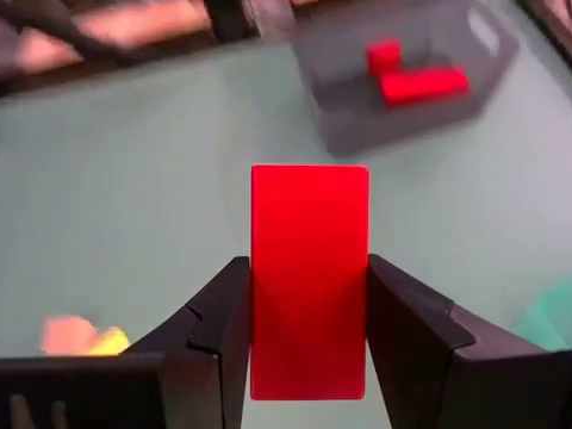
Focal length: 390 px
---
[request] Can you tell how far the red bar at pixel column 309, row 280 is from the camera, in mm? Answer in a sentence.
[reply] Relative to the camera, the red bar at pixel column 309, row 280 sits at a depth of 95 millimeters.
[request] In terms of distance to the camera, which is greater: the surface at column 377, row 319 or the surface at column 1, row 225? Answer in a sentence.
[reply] Seen from the camera, of the surface at column 377, row 319 and the surface at column 1, row 225 the further one is the surface at column 1, row 225.
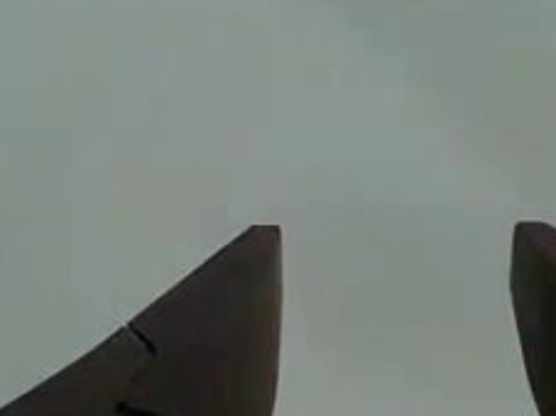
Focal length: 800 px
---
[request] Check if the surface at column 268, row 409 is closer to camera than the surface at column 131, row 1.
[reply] yes
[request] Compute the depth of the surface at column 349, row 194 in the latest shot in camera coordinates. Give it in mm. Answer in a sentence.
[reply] The camera sees the surface at column 349, row 194 in the latest shot at a depth of 311 millimeters.
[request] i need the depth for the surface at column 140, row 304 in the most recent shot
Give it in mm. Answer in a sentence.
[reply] Seen from the camera, the surface at column 140, row 304 in the most recent shot lies at a depth of 323 millimeters.
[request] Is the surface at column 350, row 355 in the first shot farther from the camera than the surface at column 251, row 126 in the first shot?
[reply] no
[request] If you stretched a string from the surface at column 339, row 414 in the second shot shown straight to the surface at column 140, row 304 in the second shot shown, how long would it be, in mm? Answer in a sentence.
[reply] In the real scene, the surface at column 339, row 414 in the second shot shown and the surface at column 140, row 304 in the second shot shown are separated by 88 millimeters, point to point.
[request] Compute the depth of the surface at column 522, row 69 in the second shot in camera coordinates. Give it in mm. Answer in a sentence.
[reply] The distance from the camera to the surface at column 522, row 69 in the second shot is 301 millimeters.
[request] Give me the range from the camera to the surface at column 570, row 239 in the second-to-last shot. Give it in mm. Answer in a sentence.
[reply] Relative to the camera, the surface at column 570, row 239 in the second-to-last shot sits at a depth of 340 millimeters.
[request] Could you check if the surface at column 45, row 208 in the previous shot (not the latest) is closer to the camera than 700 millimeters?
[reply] yes
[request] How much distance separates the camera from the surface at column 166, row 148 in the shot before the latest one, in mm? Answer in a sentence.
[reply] From where the picture was taken, the surface at column 166, row 148 in the shot before the latest one is about 464 millimeters away.
